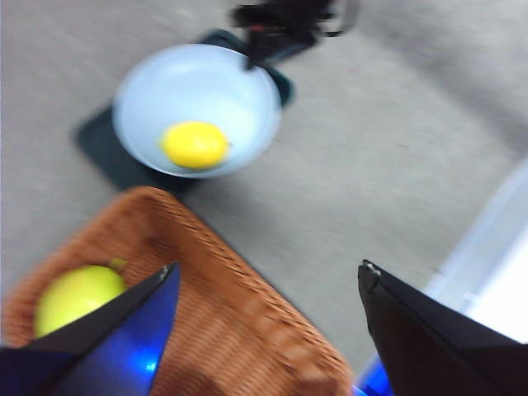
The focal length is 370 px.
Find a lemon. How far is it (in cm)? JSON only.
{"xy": [195, 144], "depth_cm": 43.0}
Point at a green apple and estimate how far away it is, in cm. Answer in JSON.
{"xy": [75, 295], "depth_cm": 33.9}
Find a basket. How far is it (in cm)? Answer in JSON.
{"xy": [215, 313], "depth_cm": 40.6}
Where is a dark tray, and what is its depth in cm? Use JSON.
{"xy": [100, 148], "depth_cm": 49.3}
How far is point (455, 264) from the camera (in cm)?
43.5
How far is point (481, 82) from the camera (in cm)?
54.1
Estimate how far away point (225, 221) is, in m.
0.457
